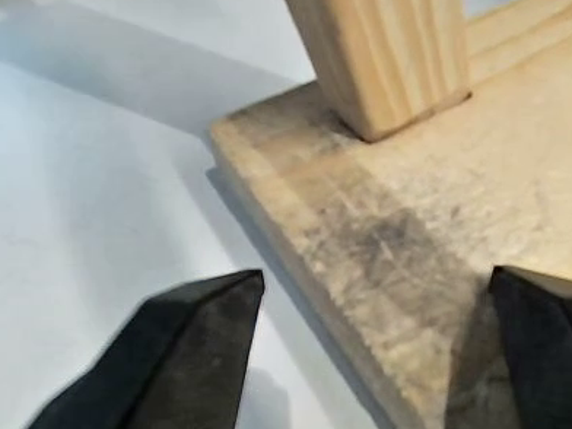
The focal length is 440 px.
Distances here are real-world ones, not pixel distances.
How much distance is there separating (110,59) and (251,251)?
0.131 metres

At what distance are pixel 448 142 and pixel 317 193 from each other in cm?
4.2

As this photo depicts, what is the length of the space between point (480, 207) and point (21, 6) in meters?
0.258

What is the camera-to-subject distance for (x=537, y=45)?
0.490 ft

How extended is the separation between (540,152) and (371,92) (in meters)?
0.050

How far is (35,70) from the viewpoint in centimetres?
22.6

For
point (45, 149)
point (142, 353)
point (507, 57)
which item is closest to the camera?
point (142, 353)

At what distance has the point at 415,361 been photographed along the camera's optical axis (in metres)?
0.090

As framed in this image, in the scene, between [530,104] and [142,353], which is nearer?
[142,353]

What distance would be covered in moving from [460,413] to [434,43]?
0.320 ft

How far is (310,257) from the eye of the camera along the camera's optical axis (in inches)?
4.45

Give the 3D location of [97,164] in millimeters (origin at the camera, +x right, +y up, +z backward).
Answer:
(-68, 17, -182)

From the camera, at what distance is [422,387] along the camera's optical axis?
0.282 ft

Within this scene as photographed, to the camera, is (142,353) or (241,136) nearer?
(142,353)

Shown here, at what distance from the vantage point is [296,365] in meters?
0.121

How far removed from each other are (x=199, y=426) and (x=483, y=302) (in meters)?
0.065

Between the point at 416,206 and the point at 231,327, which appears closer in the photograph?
the point at 231,327

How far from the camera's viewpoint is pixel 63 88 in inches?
8.45

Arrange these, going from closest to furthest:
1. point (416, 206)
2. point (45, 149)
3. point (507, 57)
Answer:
point (416, 206) < point (507, 57) < point (45, 149)

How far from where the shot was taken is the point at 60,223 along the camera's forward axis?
0.544 feet

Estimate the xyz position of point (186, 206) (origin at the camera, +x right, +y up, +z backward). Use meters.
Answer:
(-0.034, 0.002, -0.162)

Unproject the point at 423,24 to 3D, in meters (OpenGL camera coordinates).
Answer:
(0.037, 0.050, -0.120)

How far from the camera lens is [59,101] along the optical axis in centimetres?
20.9
